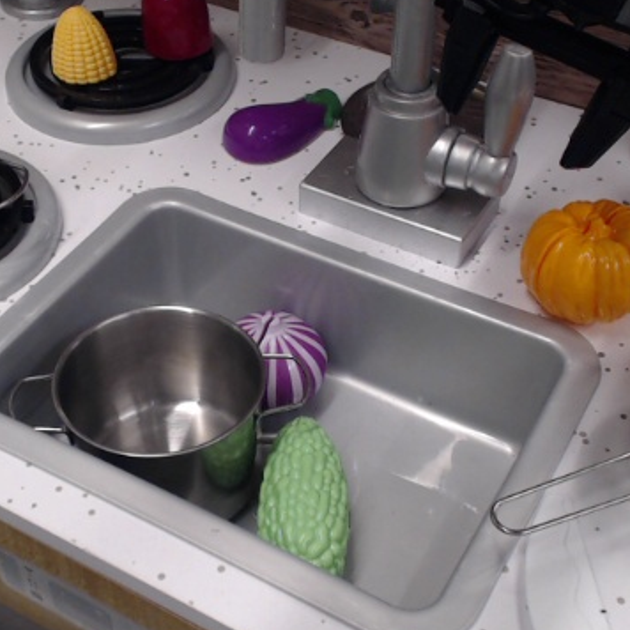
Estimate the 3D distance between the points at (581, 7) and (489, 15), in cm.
3.4
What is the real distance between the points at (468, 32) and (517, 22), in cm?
1.9
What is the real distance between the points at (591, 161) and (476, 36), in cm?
7.1
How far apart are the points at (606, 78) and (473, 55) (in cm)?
5.1
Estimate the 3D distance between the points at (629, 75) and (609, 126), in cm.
2.2
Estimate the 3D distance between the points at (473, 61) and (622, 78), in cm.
5.6
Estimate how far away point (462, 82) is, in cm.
42.7
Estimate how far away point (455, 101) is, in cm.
43.6
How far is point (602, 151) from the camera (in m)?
0.425
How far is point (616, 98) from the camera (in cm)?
40.4
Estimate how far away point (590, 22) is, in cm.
38.8
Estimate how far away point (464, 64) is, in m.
0.420
